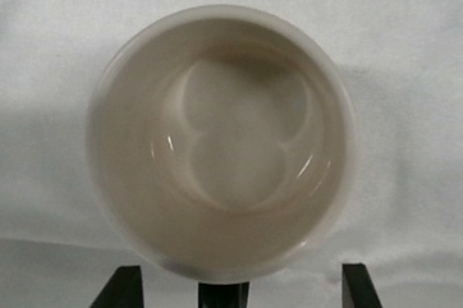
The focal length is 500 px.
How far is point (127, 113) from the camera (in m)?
0.207
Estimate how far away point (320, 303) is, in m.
0.252
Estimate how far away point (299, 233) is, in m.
0.196
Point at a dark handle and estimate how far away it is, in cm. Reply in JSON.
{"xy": [223, 302], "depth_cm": 18.2}
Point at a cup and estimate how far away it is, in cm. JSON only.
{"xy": [223, 146], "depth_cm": 24.6}
